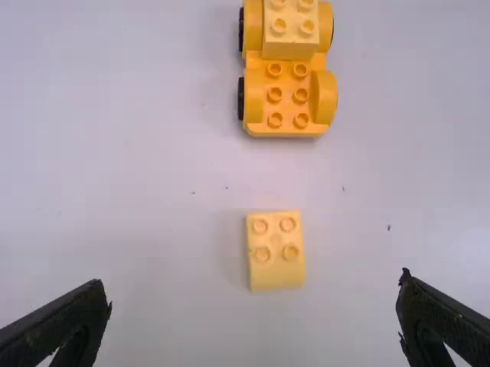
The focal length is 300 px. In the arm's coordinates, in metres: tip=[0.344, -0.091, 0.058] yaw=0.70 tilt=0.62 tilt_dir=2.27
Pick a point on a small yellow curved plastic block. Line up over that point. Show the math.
Small yellow curved plastic block: at (276, 249)
Going straight down, the gripper lands at: (252, 268)
Offset right in the picture: about 0.013 m
Offset up in the picture: about 0.011 m
Picture right, in the arm's axes = (cos(yaw), sin(yaw)) = (cos(0.70), sin(0.70)) = (0.765, 0.644)
Picture up, in the arm's axes = (-sin(yaw), cos(yaw)) = (-0.644, 0.765)
Move = offset right * picture right + offset up * picture up = 0.013 * (0.765, 0.644) + 0.011 * (-0.644, 0.765) = (0.003, 0.017) m
New position = tip + move = (0.344, -0.091) + (0.003, 0.017) = (0.347, -0.074) m
Length of the move = sqrt(0.003^2 + 0.017^2) = 0.017 m
Lined up already (within 0.02 m)? 0.017 < 0.02, so yes
